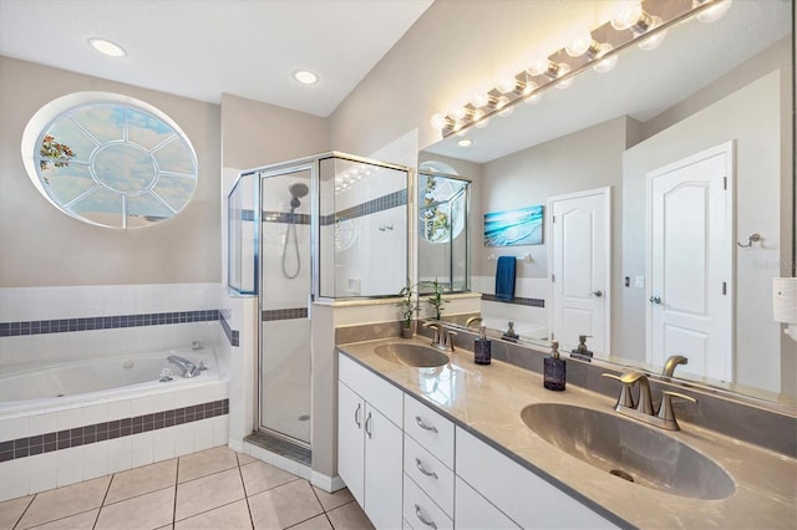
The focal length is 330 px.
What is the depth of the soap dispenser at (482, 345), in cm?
152.1
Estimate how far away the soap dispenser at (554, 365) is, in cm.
119.0
